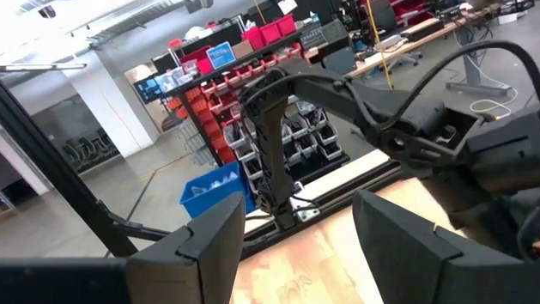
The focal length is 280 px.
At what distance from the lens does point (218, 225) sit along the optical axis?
0.07 metres

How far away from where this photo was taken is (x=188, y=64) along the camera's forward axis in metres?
2.52

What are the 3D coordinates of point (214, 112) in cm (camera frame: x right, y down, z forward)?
(-47.7, -33.4, 237.2)

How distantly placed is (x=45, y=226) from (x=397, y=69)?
587.7 cm

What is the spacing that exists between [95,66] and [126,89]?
0.64 metres

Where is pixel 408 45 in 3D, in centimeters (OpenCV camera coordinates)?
(112.1, -86.7, 223.0)

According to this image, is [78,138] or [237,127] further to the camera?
[78,138]

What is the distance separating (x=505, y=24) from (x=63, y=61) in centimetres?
680.4

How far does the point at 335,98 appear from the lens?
0.35 meters

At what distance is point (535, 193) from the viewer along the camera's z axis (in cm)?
27.6

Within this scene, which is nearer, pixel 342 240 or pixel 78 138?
pixel 342 240

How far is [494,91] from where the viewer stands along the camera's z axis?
8.139 ft

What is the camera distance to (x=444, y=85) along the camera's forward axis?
3057 mm

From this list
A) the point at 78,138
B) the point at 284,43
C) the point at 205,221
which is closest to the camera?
the point at 205,221

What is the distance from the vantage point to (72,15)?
399.5 cm

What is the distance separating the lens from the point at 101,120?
5362 mm

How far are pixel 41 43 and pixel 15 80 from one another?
1113 mm

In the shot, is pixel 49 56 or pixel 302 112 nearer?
pixel 302 112

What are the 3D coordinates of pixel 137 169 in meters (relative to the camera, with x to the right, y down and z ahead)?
(-2.470, 0.329, 5.158)

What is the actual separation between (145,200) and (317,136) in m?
2.69

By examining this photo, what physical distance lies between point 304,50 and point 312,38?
0.771 ft

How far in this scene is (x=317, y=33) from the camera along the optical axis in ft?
8.39

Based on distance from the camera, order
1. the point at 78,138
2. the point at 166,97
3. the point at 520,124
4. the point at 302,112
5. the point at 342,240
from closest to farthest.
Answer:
1. the point at 520,124
2. the point at 342,240
3. the point at 302,112
4. the point at 166,97
5. the point at 78,138
